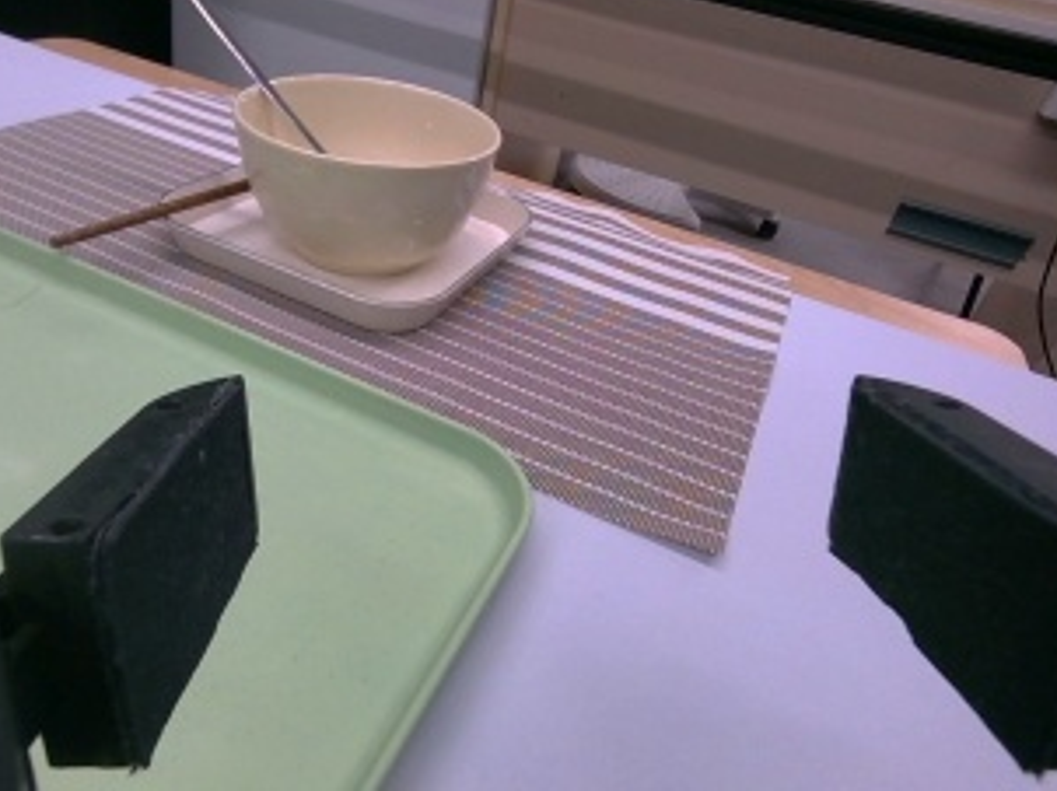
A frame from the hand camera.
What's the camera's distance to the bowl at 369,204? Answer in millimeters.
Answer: 313
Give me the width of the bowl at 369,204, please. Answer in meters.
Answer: 0.102
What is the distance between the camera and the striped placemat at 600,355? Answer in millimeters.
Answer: 340
